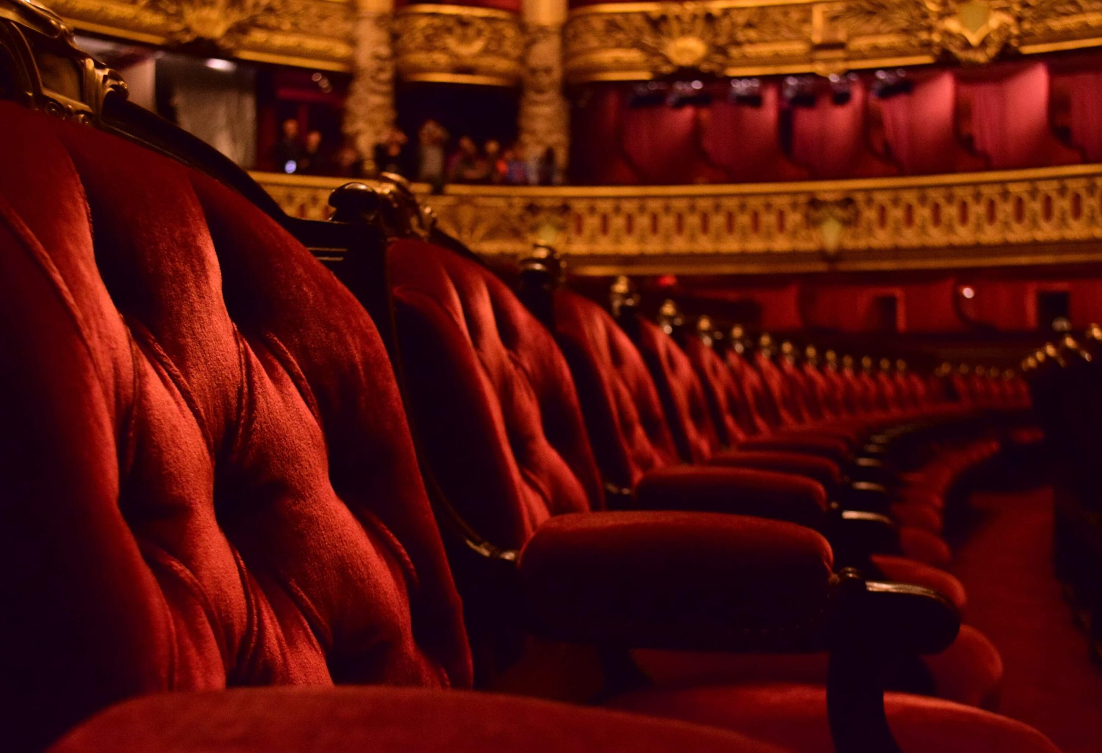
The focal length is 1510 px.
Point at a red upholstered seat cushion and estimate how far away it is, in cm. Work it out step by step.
Location: (943, 668)
Opposite edges: (639, 665), (1000, 671)
Apparent size = √((1000 - 639)² + (671 - 665)²) = 361 px
Real size ≈ 37.5 cm
Depth = focal length · real size / apparent size = 1510 · 37.5 / 361 = 156.9 cm
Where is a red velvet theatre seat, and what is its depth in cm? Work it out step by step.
Location: (538, 435)
Opposite edges: (397, 320), (988, 699)
Apparent size = √((988 - 397)² + (699 - 320)²) = 702 px
Real size ≈ 72.7 cm
Depth = focal length · real size / apparent size = 1510 · 72.7 / 702 = 156.4 cm
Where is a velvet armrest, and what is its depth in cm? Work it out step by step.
Location: (677, 582)
Opposite edges: (518, 575), (831, 587)
Apparent size = √((831 - 518)² + (587 - 575)²) = 313 px
Real size ≈ 29.9 cm
Depth = focal length · real size / apparent size = 1510 · 29.9 / 313 = 144.2 cm
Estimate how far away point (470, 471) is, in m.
1.539
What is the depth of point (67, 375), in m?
1.294
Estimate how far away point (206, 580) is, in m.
1.332
